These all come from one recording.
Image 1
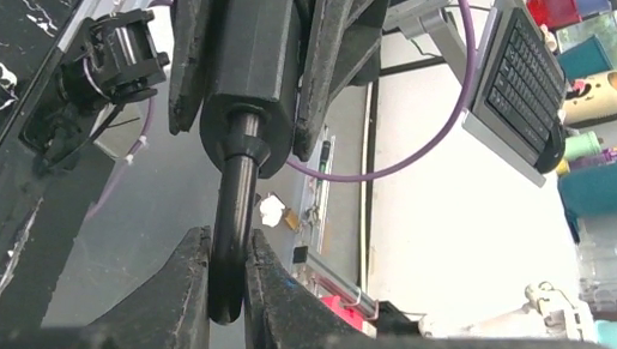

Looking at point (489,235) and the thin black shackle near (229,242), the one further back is point (489,235).
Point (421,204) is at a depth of 2.68m.
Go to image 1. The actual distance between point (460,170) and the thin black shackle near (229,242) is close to 2.69m.
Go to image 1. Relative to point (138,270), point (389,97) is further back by 2.61m.
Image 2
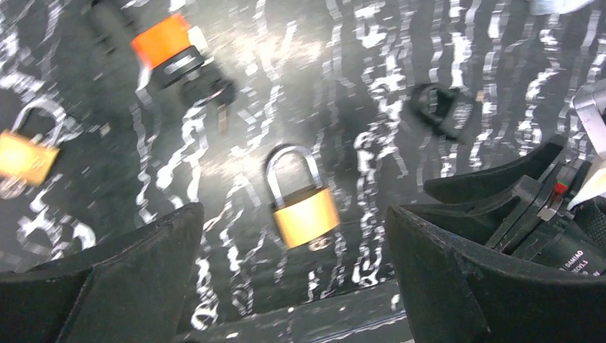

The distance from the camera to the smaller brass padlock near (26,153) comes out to 0.24m.
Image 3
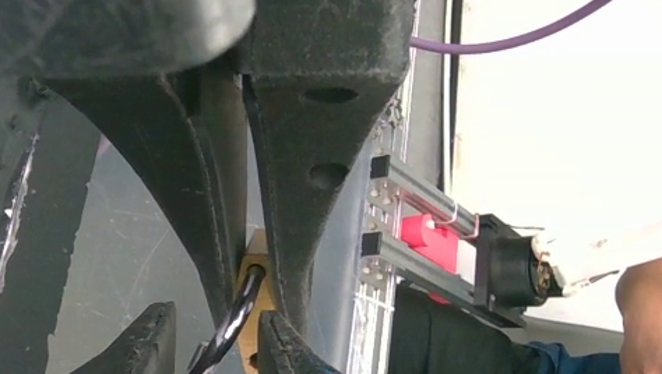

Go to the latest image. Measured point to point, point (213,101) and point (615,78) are 2.56m apart.
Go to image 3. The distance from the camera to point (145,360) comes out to 0.10m.
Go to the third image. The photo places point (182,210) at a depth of 0.13m.
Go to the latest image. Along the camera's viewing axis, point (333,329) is 0.72m out.
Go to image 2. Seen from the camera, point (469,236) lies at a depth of 0.23m.
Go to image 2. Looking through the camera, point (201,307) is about 0.34m away.
